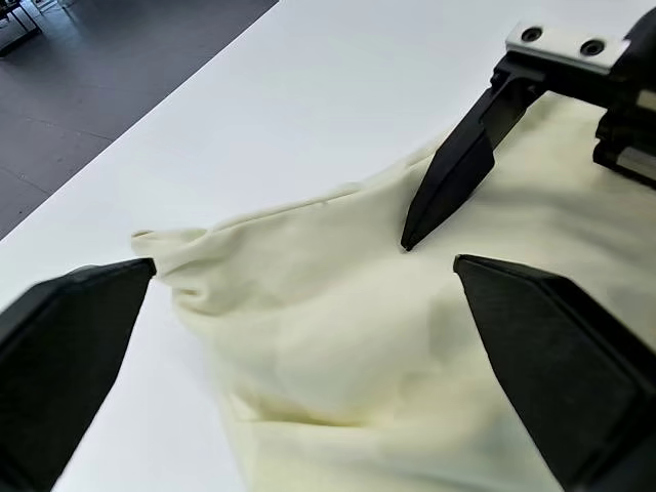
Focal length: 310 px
**Question:** What's the as-the-crow-flies distance from the surface at (575, 50) to the surface at (188, 298)?
**Answer:** Approx. 20.6 cm.

**Question:** Depth of the surface at (32, 354) from the viewer?
**Answer:** Approx. 5.5 cm.

**Question:** Tell me if the surface at (188, 298) is nearer to the camera than 12 cm. True or false?
**Answer:** False.

